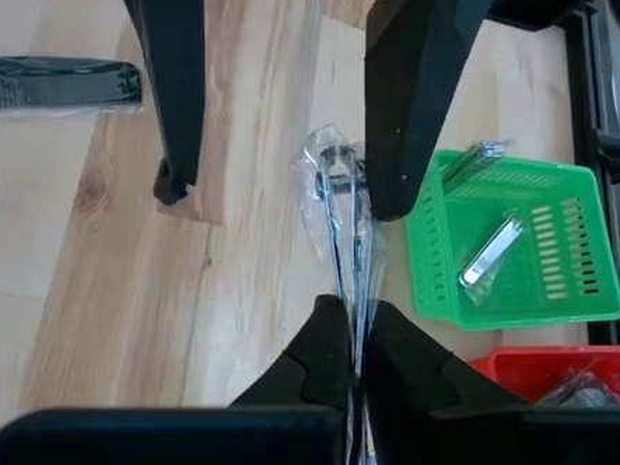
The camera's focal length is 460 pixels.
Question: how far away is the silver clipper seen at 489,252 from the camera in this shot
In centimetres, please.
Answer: 35.1 centimetres

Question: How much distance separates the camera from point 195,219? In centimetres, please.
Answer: 27.8 centimetres

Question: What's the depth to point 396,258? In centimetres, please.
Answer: 32.7 centimetres

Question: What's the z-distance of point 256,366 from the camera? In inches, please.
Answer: 10.6 inches

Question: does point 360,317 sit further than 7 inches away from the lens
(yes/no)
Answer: No

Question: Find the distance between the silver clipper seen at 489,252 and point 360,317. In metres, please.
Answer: 0.289 metres

